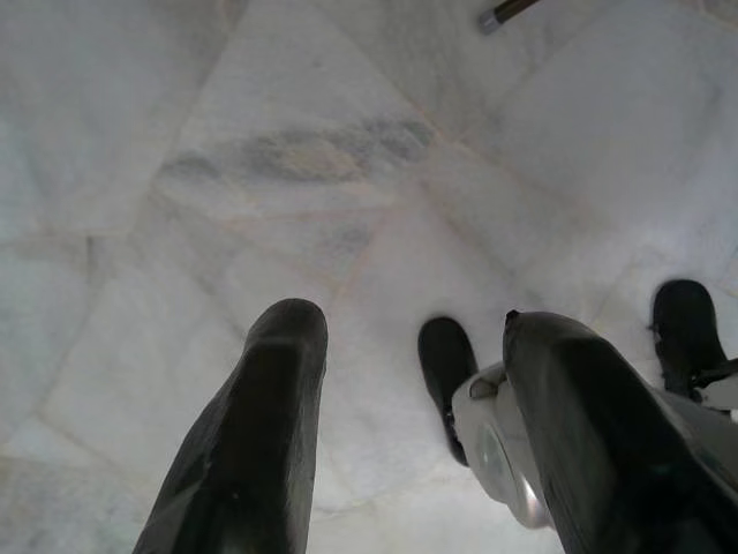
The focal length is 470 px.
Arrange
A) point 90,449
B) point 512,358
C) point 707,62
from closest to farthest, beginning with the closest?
point 512,358, point 707,62, point 90,449

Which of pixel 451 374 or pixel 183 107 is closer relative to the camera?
pixel 451 374

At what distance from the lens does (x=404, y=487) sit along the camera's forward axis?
64.9cm

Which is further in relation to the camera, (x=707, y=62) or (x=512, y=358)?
(x=707, y=62)

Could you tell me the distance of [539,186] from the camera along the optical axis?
633 millimetres

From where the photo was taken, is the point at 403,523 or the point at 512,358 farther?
the point at 403,523

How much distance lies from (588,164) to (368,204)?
0.987ft

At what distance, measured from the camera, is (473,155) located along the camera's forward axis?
64.1 cm

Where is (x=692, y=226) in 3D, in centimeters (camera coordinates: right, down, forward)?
(42.2, -6.4, 61.7)

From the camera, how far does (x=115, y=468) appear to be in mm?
690

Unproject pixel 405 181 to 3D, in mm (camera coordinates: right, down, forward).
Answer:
(44, -129, 649)

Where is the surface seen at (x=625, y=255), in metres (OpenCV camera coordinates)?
(0.337, -0.026, 0.625)

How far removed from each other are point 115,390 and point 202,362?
5.57 inches

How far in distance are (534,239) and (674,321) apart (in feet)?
0.673

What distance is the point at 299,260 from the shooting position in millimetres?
662

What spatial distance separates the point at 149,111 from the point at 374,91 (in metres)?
0.332

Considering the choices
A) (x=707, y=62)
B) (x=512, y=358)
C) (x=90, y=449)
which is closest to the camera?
(x=512, y=358)

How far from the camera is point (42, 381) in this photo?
0.702 meters

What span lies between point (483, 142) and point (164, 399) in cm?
58.4

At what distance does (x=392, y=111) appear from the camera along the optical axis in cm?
65.0

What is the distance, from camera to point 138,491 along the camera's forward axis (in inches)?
27.00

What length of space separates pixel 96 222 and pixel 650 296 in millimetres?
792

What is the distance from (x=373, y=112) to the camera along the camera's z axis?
65.3 centimetres
